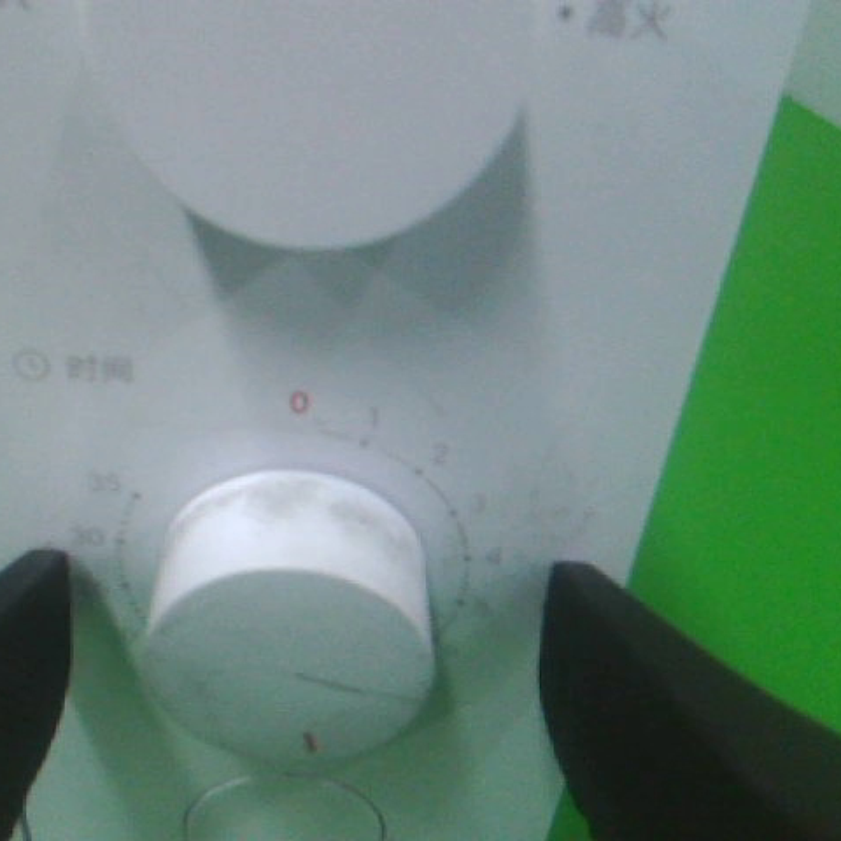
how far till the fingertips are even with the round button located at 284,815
1.4 centimeters.
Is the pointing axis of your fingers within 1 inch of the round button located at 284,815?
No.
